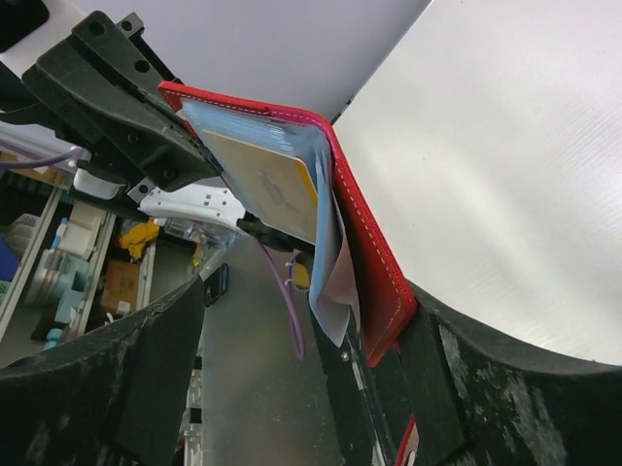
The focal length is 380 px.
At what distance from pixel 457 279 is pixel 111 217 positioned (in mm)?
2708

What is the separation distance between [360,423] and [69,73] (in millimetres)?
430

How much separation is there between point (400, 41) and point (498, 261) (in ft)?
1.414

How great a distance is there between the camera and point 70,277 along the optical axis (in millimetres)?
2158

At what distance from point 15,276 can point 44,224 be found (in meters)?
0.402

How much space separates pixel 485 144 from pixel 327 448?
0.409 metres

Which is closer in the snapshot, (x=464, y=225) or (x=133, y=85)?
(x=133, y=85)

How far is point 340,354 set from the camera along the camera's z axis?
503mm

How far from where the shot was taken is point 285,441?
53.8 cm

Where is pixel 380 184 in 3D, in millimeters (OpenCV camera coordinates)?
(96, -72, 551)

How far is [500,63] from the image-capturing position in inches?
17.43

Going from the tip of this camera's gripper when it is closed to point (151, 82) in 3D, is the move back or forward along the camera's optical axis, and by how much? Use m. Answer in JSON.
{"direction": "forward", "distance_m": 0.064}

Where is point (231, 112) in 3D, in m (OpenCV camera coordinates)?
(-0.028, -0.043, 0.133)

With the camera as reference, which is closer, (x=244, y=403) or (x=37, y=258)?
(x=244, y=403)

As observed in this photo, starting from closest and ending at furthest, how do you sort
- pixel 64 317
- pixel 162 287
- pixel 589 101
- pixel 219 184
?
1. pixel 589 101
2. pixel 219 184
3. pixel 64 317
4. pixel 162 287

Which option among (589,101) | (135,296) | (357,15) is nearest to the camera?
(589,101)

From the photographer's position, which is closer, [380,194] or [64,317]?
[380,194]

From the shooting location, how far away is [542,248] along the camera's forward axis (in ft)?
1.109

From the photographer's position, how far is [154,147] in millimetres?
224

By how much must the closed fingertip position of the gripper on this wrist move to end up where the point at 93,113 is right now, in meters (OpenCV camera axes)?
(-0.121, -0.090, 0.069)

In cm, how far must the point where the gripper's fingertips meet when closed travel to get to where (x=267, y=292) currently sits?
57.8

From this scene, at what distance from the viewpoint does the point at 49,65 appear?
0.679ft

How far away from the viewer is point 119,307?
2.255 m

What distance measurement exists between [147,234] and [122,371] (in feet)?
9.050

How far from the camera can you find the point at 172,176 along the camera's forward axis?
0.236 metres

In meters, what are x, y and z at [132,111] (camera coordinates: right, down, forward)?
(-0.099, -0.068, 0.207)

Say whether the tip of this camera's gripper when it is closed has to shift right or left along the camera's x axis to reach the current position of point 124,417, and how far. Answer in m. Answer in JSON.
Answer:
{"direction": "left", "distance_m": 0.036}
